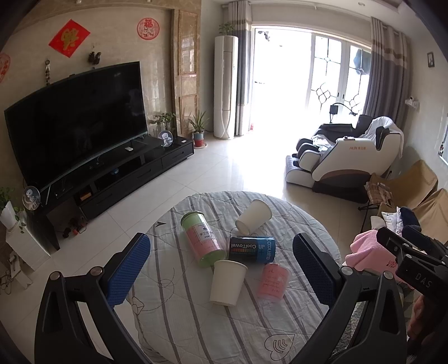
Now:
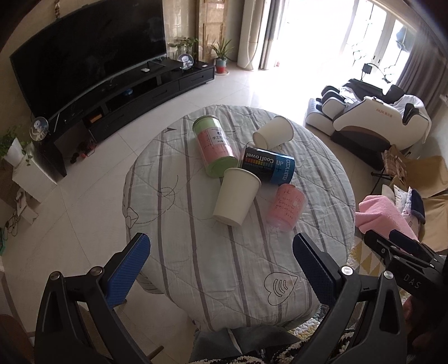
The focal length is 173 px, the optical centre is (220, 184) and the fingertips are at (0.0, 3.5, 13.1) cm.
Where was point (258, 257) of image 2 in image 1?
[255, 327]
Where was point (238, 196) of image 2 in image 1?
[228, 283]
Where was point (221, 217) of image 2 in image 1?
[217, 301]
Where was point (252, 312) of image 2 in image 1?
out of view
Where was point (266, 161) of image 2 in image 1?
[249, 248]
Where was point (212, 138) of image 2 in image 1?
[200, 234]
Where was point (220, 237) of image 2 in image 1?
[219, 316]
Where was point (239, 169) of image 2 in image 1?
[226, 261]
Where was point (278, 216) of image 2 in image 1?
[266, 292]
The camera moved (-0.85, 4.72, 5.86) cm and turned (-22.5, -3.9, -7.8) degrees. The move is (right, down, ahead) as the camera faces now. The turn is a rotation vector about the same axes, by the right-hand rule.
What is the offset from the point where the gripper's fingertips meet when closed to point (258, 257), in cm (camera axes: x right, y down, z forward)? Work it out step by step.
Same point in image 1: (255, 327)
Lens distortion: too large to triangulate
Depth by eye ≈ 28.4 cm
Right of the camera ≈ 6.8 cm
Down from the camera ≈ 13.1 cm
Offset = (right, down, depth) − fingertips = (6.8, 13.1, 28.4) − (0.0, 3.5, 13.1) = (6.8, 9.6, 15.3) cm
Is that point where the fingertips would close? no
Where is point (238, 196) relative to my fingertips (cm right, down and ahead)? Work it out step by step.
Same point in image 1: (228, 283)
Lens distortion: too large to triangulate
Depth by eye ≈ 28.5 cm
Right of the camera = (x − centre x) × depth ÷ focal length = (238 − 220) × 28.5 ÷ 173 = 3.0 cm
Down from the camera = (y − centre y) × depth ÷ focal length = (196 − 184) × 28.5 ÷ 173 = 2.0 cm
Offset = (right, down, depth) − fingertips = (3.0, 2.0, 28.5) − (0.0, 3.5, 13.1) = (3.0, -1.5, 15.4) cm
Is that point where the fingertips would close? no
